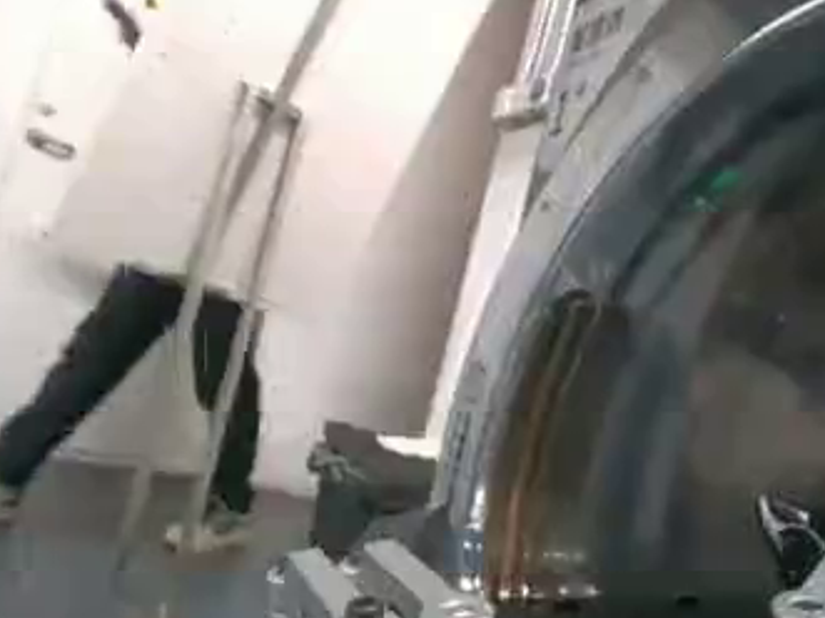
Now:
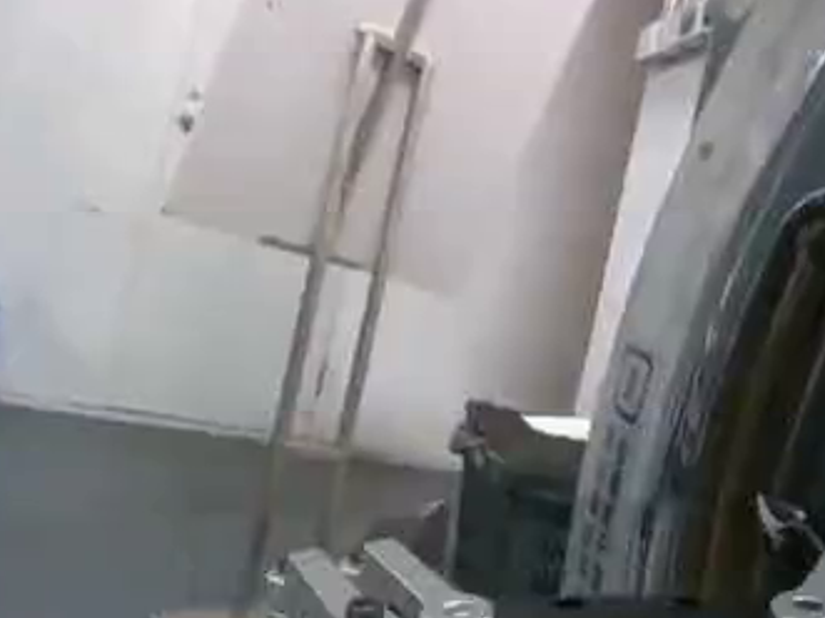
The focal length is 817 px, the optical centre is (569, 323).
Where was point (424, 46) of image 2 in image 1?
[302, 100]
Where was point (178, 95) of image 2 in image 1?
[26, 110]
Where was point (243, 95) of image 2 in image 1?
[130, 135]
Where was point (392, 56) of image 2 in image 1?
[272, 107]
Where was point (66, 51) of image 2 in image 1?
out of view
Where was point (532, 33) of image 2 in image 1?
[400, 94]
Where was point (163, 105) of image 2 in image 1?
[8, 119]
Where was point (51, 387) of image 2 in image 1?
out of view
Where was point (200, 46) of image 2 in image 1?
[54, 62]
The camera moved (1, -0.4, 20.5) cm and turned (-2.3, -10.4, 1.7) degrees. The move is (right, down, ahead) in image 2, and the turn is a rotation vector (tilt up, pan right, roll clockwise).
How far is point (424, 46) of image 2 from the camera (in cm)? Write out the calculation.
Same point in image 1: (302, 100)
Lens distortion: small
Without the rotation = (302, 100) rotated by (2.3, 10.4, -1.7) degrees = (450, 80)
Shift in y = 80 - 46 = 34 px
Pixels from centre = 80 - 323 = -243 px
Depth = (focal length · move down - pixels from centre · move ahead) / shift = (817 · (-0.4) - (-243) · 20.5) / 34 = (-326.8 - (-4981.5)) / 34 = 4654.7 / 34 = 136.9 cm
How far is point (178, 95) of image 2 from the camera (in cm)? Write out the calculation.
Same point in image 1: (26, 110)
Lens distortion: too large to triangulate
Estimated depth ≈ 290.6 cm
